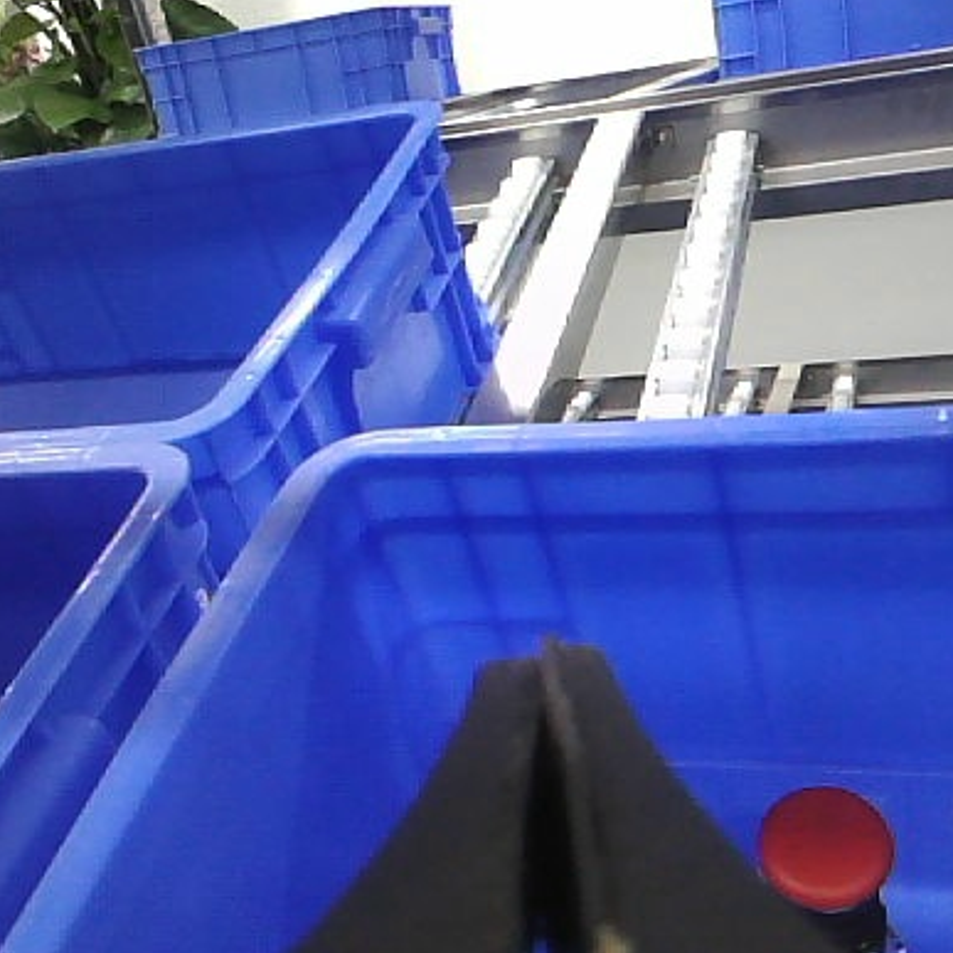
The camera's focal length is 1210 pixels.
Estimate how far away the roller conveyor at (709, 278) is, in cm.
81.3
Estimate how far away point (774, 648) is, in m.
0.43
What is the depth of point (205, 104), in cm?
190.2
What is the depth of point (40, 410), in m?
0.85
